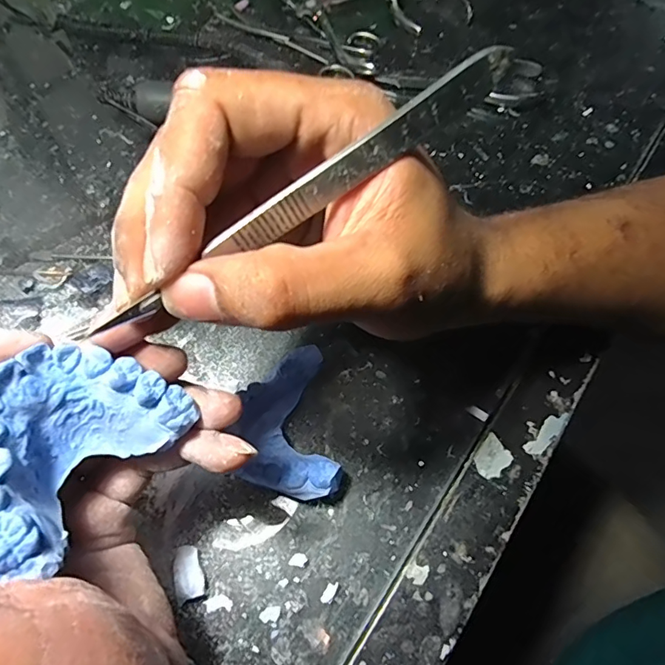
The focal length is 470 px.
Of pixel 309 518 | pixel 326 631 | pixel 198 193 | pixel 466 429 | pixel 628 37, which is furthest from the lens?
pixel 628 37

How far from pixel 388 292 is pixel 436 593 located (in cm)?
15.0

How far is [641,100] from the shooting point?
36.0cm

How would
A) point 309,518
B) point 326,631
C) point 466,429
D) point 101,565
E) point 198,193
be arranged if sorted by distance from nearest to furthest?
point 198,193 < point 101,565 < point 326,631 < point 309,518 < point 466,429

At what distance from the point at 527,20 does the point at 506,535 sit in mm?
425

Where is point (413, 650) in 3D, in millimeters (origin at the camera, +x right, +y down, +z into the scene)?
(34, 132, 196)

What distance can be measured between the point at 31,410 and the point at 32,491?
0.021 meters

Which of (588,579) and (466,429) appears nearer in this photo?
(466,429)

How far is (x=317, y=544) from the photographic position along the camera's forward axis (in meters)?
0.212

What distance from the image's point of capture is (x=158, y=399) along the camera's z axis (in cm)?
14.2

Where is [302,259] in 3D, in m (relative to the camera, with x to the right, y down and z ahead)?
(-0.008, -0.018, 0.118)

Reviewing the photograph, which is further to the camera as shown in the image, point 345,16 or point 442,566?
point 345,16

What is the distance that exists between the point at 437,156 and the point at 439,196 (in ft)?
0.681

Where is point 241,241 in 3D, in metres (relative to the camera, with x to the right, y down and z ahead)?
(-0.025, -0.025, 0.129)

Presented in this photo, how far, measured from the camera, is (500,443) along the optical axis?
237 millimetres

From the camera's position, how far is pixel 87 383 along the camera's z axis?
136mm

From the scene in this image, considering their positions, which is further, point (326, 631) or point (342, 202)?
point (326, 631)

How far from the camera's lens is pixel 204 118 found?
0.375ft

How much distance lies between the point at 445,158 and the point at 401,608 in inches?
10.96

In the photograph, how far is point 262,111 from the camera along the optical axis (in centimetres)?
11.9

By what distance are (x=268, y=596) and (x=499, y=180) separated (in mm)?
283

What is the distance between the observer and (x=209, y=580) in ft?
0.668

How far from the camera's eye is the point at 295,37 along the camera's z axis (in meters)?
0.388
